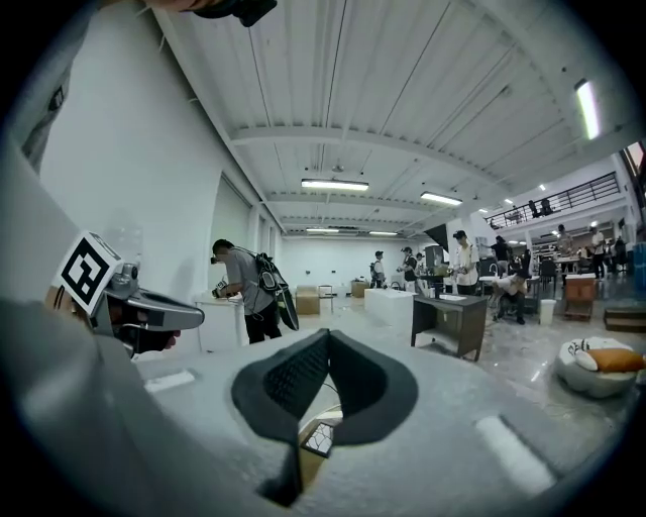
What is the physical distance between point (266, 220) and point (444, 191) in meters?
4.828

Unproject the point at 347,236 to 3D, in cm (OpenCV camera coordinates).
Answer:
(69.6, -53.2, 508.9)

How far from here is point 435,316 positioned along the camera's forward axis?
6.159 feet

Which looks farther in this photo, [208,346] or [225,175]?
[225,175]

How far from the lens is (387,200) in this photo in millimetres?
3814

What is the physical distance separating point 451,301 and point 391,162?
2.354m

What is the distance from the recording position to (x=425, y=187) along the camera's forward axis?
3.027 meters

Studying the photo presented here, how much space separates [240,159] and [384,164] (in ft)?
7.815

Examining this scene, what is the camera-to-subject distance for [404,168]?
96.88 inches

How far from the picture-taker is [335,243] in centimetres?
503.8

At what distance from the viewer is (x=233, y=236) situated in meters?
2.580

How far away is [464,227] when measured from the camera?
12.351 ft

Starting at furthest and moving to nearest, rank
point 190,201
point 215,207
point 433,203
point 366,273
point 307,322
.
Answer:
point 366,273 > point 433,203 > point 307,322 > point 215,207 > point 190,201

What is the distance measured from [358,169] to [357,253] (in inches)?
116.23

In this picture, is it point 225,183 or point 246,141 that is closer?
point 246,141

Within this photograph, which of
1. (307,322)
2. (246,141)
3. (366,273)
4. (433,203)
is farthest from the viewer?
(366,273)

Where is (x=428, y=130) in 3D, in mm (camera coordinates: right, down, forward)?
(1407, -1692, 1544)

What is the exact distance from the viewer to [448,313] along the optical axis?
58.88 inches

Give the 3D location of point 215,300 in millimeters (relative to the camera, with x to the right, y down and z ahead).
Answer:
(-1170, 503, 1354)

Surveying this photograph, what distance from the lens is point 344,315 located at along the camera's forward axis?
3664 millimetres

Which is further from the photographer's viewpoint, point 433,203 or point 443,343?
point 433,203

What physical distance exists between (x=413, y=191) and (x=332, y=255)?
3021 mm

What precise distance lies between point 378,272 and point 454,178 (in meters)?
3.025
